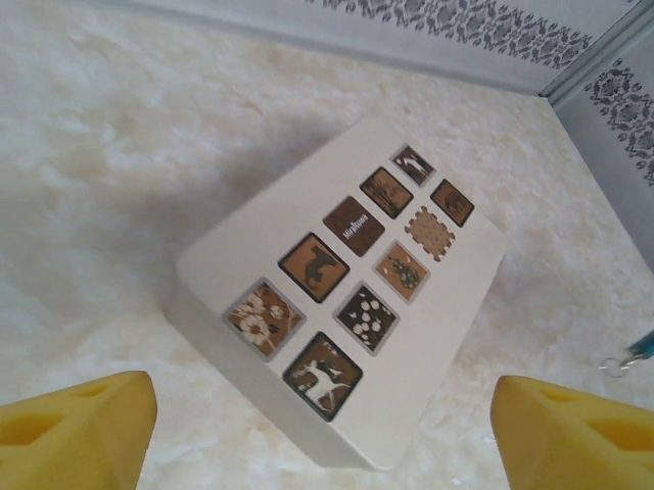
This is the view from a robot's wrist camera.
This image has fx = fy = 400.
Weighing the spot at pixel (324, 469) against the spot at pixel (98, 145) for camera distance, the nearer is the spot at pixel (324, 469).
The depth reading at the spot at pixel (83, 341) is twenty-seven centimetres.
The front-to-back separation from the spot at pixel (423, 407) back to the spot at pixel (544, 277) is twenty-five centimetres.
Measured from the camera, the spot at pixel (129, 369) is twenty-seven centimetres away.
